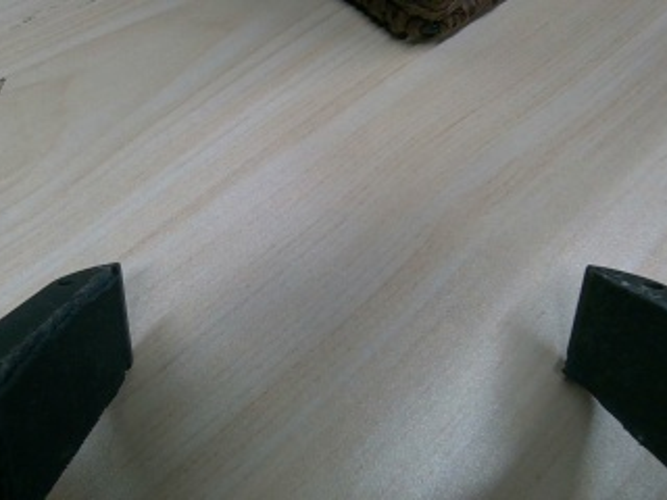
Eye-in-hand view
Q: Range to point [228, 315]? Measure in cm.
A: ~9.9 centimeters
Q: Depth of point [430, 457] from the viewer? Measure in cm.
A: ~8.9 centimeters
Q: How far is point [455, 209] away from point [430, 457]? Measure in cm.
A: ~5.8 centimeters
